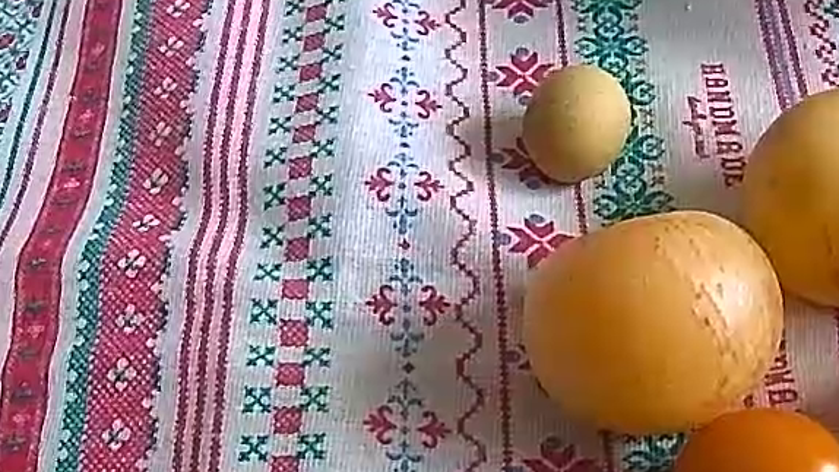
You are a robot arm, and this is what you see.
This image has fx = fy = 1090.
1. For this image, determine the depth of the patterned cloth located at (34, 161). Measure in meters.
0.285 m
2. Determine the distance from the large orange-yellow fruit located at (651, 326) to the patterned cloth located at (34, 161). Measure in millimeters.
186 mm
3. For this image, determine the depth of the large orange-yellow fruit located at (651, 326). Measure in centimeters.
19.1 cm
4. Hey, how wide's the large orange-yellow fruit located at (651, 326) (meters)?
0.049 m
